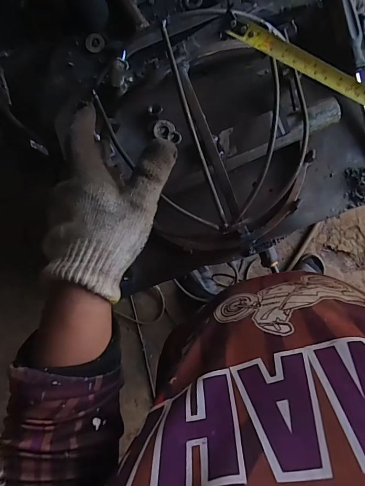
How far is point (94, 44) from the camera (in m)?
0.485
